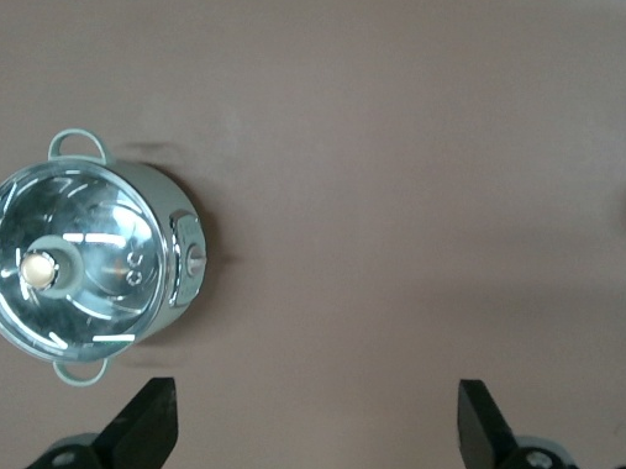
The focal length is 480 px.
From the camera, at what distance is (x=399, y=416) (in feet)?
2.229

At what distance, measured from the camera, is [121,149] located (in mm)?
697

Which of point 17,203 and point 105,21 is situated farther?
point 105,21

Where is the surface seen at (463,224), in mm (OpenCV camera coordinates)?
(206, -14, 641)

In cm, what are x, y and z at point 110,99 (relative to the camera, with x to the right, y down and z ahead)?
(-28.5, -19.2, 69.2)

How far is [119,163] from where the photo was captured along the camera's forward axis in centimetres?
61.2

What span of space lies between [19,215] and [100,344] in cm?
18.5

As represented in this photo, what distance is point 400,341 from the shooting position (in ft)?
2.194

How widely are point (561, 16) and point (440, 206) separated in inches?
11.62

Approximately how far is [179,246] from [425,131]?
0.351m

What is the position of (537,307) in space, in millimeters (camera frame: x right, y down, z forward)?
(309, 101, 638)

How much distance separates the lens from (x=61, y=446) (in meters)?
0.129

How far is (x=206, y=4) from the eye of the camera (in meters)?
0.660

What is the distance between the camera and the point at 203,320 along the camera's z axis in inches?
27.81

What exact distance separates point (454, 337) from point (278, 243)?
0.917 ft

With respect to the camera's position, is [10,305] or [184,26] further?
[184,26]

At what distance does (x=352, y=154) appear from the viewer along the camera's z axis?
65.3cm

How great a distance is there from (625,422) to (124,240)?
734 mm

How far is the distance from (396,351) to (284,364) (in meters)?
0.162

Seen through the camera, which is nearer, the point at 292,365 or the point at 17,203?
the point at 17,203

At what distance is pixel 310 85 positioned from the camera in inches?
25.65
